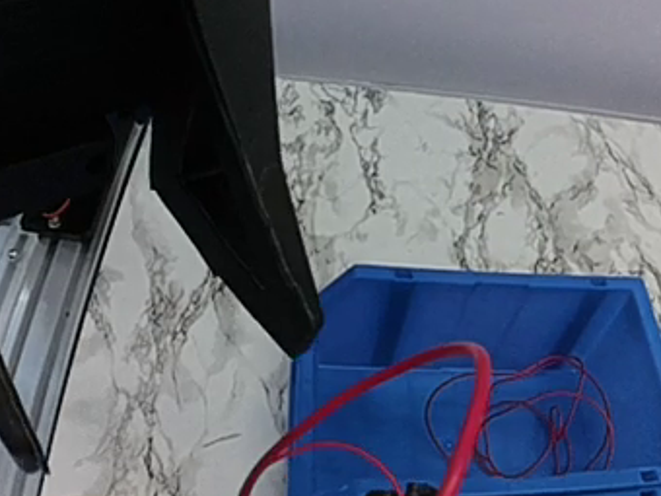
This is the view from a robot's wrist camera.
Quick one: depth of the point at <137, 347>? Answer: around 49.9 cm
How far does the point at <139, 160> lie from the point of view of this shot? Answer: around 62.3 cm
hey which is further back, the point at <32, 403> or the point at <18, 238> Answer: the point at <18, 238>
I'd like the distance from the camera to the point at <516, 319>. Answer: around 45.0 cm
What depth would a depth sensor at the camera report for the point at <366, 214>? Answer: around 60.7 cm
